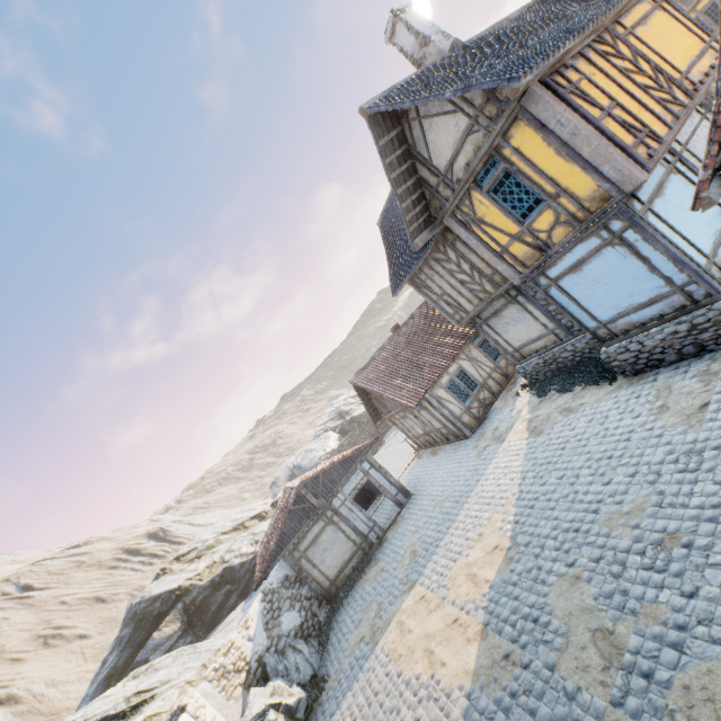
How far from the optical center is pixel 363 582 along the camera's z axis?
1459 cm

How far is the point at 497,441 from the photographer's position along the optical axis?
1419 centimetres

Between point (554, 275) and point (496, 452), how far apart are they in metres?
6.87

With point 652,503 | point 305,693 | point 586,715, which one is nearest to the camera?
point 586,715

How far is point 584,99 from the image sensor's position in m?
7.60

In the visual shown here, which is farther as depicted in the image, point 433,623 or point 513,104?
point 433,623

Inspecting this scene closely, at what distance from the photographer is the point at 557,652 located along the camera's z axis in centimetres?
605

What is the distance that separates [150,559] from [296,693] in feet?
154

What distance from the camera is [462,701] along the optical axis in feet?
22.4

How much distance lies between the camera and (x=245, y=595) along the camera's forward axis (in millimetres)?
23438

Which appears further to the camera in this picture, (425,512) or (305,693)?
(425,512)

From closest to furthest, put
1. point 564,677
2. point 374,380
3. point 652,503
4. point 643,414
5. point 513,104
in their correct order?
point 564,677, point 652,503, point 513,104, point 643,414, point 374,380

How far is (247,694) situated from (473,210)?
1613 cm

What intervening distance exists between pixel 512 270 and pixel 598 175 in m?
3.32

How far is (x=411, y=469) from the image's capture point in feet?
68.5

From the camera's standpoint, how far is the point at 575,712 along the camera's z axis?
520cm

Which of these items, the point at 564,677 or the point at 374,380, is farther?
the point at 374,380

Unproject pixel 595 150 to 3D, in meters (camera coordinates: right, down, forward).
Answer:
(4.82, -4.31, 7.40)

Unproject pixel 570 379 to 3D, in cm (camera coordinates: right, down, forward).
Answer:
(748, 66, 1284)

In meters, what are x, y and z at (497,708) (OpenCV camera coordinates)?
(2.35, 5.97, 6.19)

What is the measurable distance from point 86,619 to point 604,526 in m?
52.7

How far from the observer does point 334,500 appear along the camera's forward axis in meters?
16.5

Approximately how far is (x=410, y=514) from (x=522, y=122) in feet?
47.5
